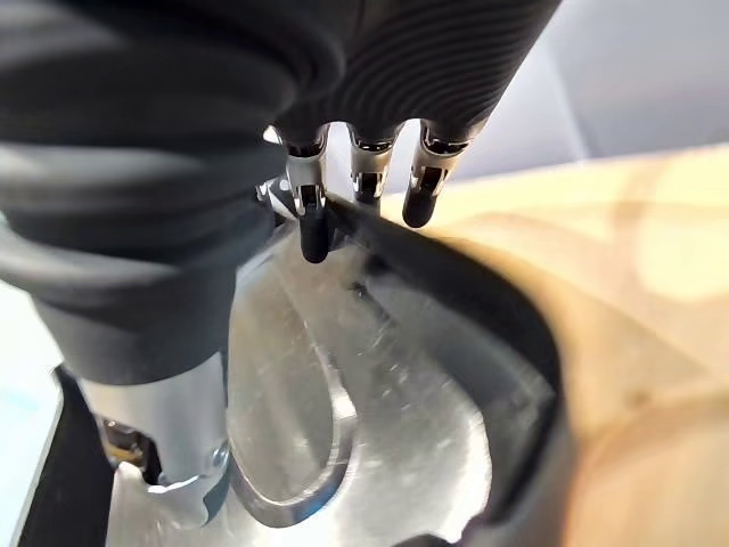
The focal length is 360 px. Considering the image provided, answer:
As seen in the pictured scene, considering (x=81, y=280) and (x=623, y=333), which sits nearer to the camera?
(x=81, y=280)

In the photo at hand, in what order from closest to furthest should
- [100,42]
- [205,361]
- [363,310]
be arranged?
[100,42] → [205,361] → [363,310]

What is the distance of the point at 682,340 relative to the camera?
0.461 feet

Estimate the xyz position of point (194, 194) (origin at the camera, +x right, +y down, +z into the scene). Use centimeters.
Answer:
(-2.0, -1.3, 4.7)

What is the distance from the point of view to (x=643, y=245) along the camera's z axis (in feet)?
0.526

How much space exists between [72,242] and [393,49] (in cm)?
5.6

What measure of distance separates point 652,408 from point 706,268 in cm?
6.7

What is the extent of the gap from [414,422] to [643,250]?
0.415 feet

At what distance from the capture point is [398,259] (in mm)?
137

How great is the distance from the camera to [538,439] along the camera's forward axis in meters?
0.107

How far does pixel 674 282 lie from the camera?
0.493 ft

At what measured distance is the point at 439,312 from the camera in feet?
0.475

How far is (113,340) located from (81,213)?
1.9cm

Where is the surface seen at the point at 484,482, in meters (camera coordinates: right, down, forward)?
(0.047, 0.066, 0.124)

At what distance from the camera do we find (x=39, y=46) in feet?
0.126

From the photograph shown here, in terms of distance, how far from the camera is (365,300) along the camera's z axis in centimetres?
17.5

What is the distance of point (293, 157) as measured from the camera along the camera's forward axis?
111 millimetres

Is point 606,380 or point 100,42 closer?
point 100,42

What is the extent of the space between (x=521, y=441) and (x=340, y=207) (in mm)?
100

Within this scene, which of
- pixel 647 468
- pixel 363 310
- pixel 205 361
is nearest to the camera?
pixel 205 361

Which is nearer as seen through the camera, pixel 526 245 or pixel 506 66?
pixel 506 66

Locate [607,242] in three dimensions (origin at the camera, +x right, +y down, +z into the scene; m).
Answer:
(0.119, -0.022, 0.166)

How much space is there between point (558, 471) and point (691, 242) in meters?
0.126
